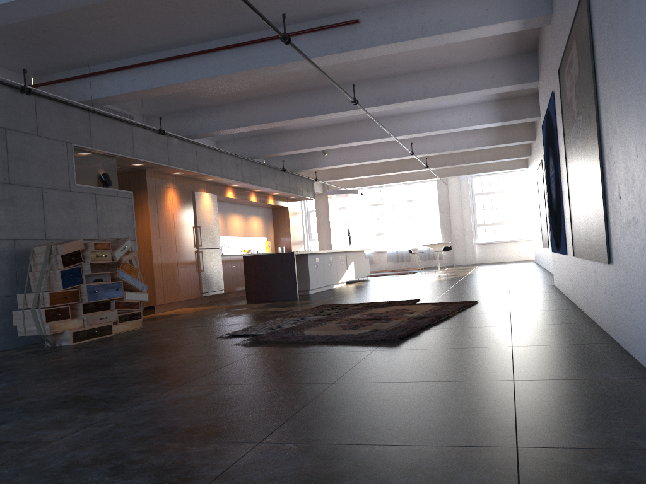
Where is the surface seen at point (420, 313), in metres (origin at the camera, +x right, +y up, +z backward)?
(0.89, -0.72, -6.74)

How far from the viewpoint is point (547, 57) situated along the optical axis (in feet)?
24.9

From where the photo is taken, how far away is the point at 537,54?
30.3 feet

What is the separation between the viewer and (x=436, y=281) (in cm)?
1353

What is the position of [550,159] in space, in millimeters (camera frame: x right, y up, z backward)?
(3035, 1410, -8330)

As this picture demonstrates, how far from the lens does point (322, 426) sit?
2.65 m

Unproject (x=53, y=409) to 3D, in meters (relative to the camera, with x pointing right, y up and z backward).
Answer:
(-1.80, -0.96, -3.44)

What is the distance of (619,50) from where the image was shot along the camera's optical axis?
10.8ft

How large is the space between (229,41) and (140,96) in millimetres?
1725

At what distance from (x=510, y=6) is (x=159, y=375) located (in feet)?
18.9

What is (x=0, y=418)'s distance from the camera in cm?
332

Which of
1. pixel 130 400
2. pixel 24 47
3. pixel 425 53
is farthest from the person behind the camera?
pixel 425 53

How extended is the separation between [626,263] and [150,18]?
6243mm

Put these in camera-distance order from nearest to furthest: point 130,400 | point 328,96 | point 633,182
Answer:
point 633,182
point 130,400
point 328,96

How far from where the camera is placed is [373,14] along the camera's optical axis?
284 inches

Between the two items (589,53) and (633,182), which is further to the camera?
(589,53)

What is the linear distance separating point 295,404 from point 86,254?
5149 millimetres

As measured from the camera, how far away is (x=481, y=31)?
6.99m

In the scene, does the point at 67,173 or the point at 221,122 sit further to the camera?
the point at 221,122

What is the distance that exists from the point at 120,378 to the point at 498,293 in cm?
626

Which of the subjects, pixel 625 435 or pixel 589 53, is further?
pixel 589 53

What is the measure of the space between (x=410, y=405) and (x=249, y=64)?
6.13 meters

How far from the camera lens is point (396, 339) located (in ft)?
16.1
